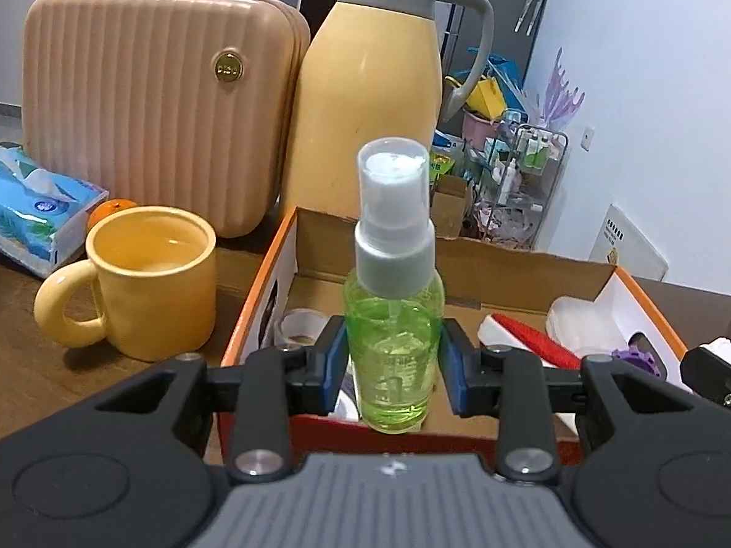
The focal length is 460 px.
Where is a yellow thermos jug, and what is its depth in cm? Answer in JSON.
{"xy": [371, 68], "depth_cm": 37.4}
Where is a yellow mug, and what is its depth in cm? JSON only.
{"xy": [169, 297], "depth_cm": 26.6}
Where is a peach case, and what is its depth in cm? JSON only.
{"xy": [128, 104], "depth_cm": 36.8}
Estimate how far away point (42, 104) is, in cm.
36.2
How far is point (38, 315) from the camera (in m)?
0.22
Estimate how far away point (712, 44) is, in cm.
98.1
